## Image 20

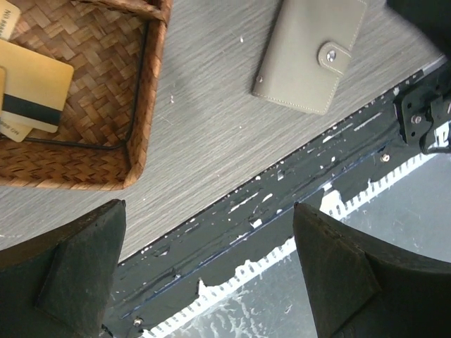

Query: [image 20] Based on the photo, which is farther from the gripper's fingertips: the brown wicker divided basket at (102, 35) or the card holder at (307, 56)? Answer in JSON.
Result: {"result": "card holder"}
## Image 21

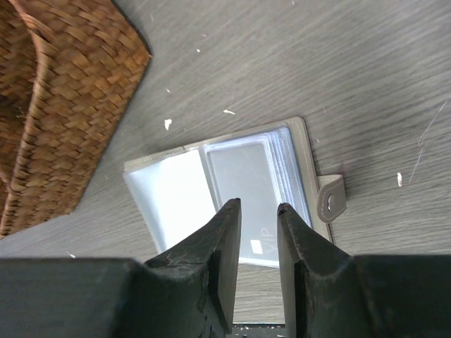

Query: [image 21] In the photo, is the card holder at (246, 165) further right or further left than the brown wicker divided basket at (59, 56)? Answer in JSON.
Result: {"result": "right"}
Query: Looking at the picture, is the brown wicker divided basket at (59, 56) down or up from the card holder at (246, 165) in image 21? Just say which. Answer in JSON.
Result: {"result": "up"}
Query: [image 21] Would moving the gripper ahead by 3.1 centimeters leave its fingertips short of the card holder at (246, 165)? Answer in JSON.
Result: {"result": true}
